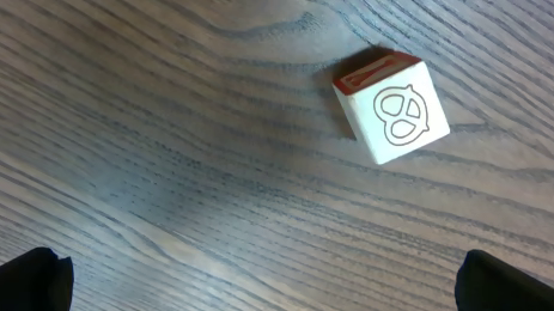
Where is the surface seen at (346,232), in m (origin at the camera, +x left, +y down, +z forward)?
(-0.034, 0.037, 0.195)

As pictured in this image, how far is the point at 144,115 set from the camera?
16.8 cm

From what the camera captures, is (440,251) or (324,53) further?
(440,251)

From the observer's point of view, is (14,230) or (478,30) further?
(14,230)

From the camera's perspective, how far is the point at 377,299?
211 millimetres

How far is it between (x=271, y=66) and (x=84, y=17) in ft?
0.263

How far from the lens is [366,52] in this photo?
0.164 m

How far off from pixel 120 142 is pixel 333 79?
9.9cm

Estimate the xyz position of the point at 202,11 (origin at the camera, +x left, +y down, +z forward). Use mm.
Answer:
(30, -59, 154)

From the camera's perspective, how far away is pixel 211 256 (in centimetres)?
19.6

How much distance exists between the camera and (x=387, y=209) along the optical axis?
192mm

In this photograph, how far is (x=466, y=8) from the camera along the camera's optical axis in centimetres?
16.1

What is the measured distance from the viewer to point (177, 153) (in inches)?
6.91

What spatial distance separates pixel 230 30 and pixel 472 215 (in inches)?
5.68

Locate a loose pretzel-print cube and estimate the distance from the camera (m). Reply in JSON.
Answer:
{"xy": [393, 108], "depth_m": 0.142}

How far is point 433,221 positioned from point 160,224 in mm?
133

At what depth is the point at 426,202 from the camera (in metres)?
0.191

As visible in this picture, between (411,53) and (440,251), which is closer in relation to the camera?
(411,53)
